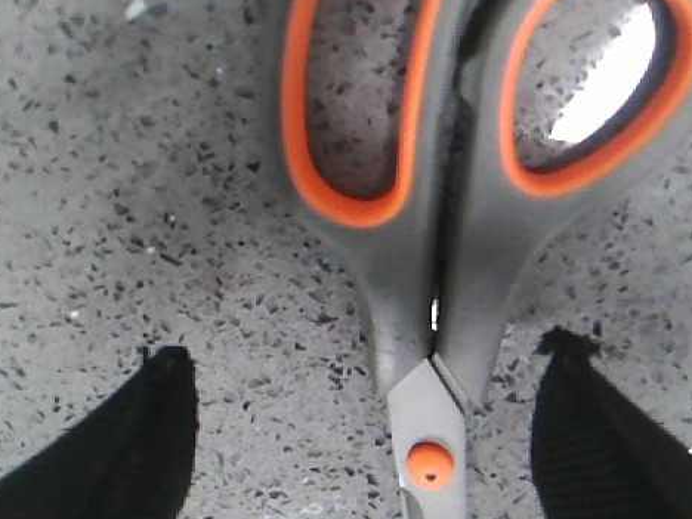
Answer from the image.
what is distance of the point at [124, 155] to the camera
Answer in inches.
Around 5.7 in
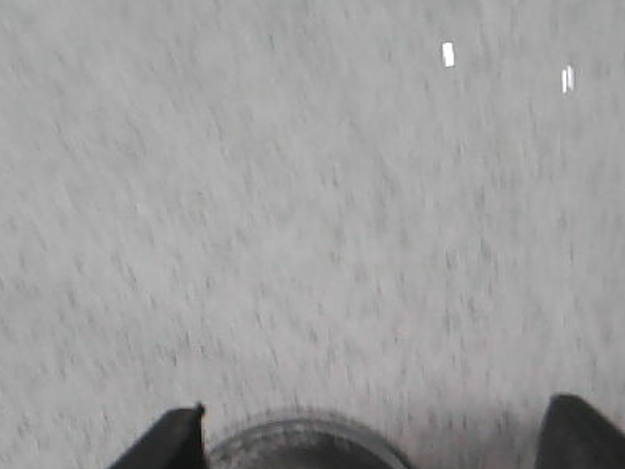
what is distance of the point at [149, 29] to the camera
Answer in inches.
Around 17.7 in
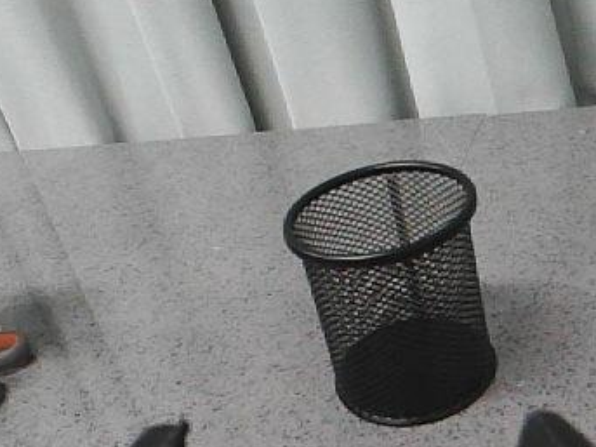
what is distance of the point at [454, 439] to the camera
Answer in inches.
Around 14.8 in
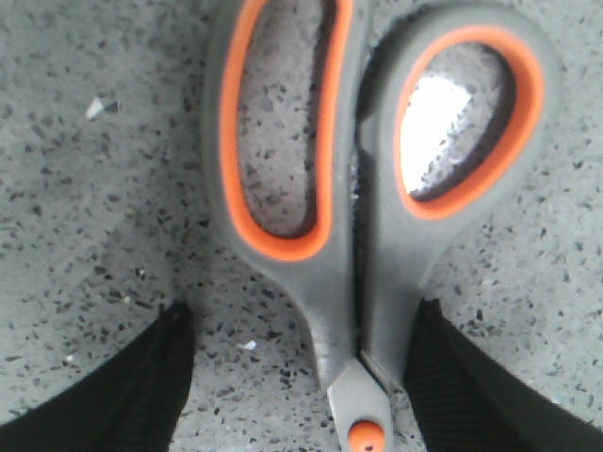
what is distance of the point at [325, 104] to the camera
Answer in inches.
Around 4.0 in
